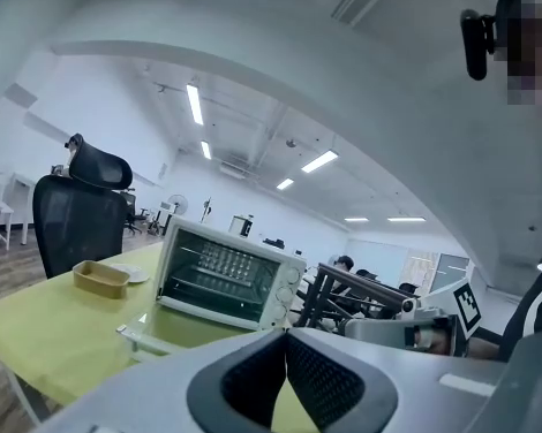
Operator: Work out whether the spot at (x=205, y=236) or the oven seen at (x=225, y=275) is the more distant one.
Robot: the oven seen at (x=225, y=275)
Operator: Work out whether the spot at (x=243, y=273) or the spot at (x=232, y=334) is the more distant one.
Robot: the spot at (x=243, y=273)
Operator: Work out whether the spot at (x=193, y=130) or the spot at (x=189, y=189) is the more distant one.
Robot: the spot at (x=189, y=189)
